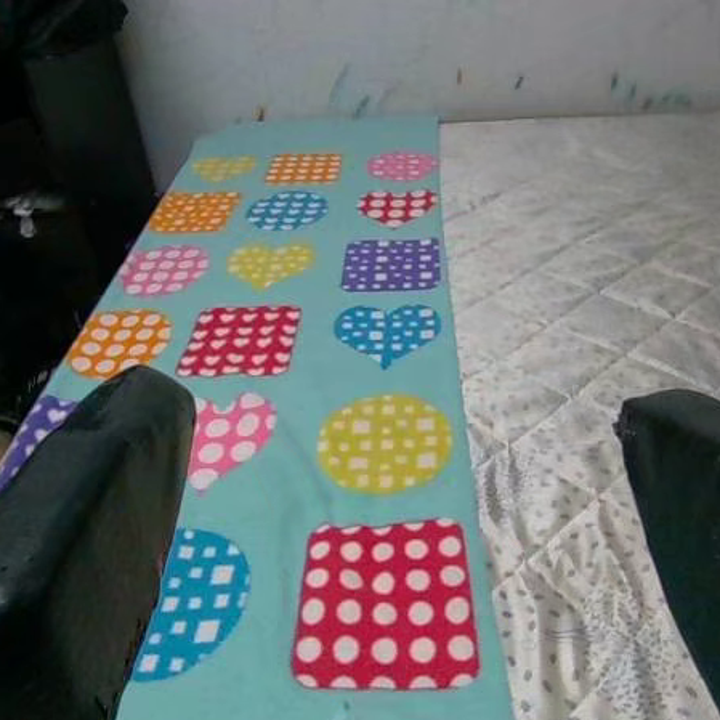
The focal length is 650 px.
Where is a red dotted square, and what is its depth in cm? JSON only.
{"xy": [384, 610], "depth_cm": 50.9}
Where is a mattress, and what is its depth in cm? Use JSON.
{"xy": [637, 255], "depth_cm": 87.7}
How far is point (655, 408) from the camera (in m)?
0.09
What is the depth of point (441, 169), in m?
1.13
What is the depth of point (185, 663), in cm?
48.7
